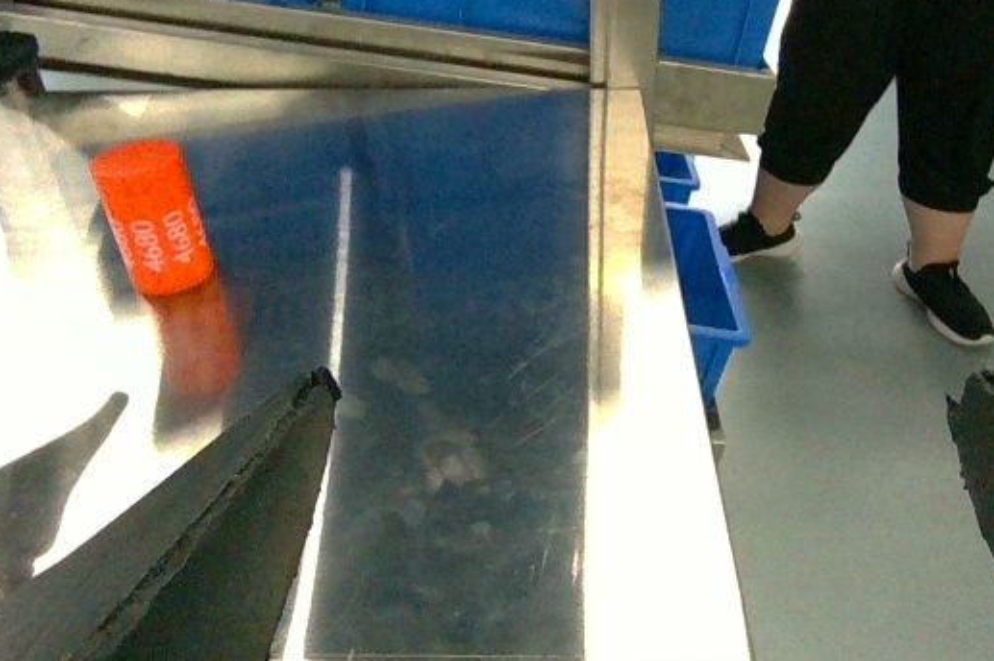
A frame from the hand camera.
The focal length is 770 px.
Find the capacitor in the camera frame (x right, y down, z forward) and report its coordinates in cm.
(-23.6, -0.1, 43.9)

